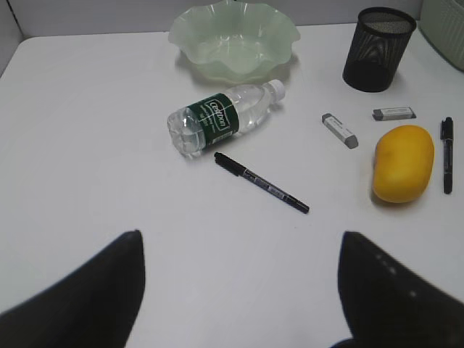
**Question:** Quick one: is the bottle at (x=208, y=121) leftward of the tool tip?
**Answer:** Yep

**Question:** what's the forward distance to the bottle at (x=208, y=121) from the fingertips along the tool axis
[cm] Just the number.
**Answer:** 33.3

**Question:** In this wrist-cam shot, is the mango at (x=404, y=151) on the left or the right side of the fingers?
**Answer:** right

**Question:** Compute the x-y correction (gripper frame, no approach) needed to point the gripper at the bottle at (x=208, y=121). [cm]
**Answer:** left: 3.4, down: 4.1

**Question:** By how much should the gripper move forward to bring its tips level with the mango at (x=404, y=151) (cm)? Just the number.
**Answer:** 28.6

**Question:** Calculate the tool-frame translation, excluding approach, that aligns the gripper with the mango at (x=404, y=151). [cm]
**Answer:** right: 19.2, down: 6.4

